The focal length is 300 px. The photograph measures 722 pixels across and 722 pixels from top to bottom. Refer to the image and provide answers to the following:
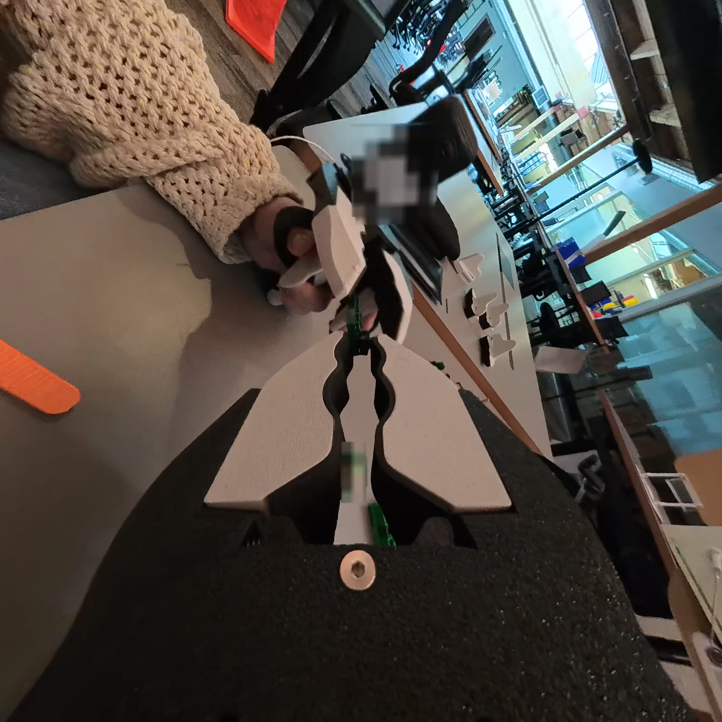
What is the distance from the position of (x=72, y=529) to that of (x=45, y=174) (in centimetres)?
27.4

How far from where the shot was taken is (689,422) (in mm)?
3407

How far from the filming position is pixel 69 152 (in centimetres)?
23.1

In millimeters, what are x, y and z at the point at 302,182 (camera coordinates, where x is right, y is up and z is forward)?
(-72, 218, 371)

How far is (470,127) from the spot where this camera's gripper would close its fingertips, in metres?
0.17

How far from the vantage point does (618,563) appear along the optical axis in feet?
5.21

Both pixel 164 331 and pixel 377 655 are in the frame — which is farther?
pixel 164 331

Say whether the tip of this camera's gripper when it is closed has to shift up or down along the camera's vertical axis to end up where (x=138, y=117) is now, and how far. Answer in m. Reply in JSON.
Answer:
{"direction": "up", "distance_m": 0.151}

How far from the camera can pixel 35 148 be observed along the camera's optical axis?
0.23 meters

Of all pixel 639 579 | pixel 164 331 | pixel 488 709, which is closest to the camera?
pixel 488 709

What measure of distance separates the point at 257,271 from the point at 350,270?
0.16 metres

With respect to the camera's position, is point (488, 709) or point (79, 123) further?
point (79, 123)

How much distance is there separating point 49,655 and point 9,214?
0.886 ft

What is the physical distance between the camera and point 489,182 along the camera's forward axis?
7.573 ft

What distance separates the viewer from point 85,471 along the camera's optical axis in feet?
0.47

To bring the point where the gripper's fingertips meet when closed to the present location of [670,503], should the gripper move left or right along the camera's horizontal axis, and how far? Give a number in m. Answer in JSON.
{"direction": "right", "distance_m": 1.411}

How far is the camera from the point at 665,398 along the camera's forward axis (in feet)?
12.25

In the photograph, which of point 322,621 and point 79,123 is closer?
point 322,621

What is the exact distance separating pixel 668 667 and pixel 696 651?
348.7 centimetres

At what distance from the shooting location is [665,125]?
16.336 ft

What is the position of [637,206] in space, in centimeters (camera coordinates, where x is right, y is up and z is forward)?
(452.9, 252.8, 496.0)

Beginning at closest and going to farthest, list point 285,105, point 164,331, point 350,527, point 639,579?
point 164,331 < point 350,527 < point 285,105 < point 639,579

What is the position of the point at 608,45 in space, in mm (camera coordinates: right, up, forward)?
(3632, 4632, 4450)

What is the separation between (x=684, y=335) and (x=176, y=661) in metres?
5.95

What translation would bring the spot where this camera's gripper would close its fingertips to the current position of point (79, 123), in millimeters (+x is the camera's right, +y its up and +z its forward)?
(-182, 144, 53)

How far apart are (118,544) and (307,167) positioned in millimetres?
442

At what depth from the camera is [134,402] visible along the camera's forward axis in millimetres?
168
